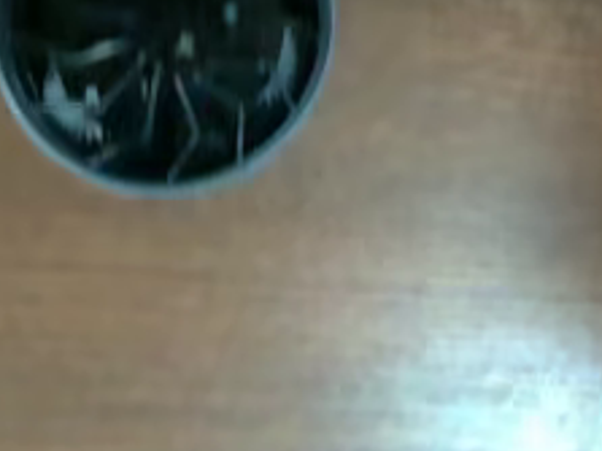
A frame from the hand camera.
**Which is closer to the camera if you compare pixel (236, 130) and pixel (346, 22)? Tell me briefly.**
Should be pixel (236, 130).

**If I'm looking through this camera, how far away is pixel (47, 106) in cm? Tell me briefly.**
12.9 cm or so.

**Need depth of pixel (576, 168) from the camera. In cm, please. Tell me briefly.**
It's 18.3 cm away.

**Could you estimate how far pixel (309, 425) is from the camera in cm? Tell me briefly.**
It's about 18.6 cm away.

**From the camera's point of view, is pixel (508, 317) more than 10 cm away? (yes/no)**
Yes.

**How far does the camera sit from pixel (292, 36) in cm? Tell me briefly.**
Roughly 13.5 cm.

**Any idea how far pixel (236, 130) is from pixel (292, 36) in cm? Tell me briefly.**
1.7 cm

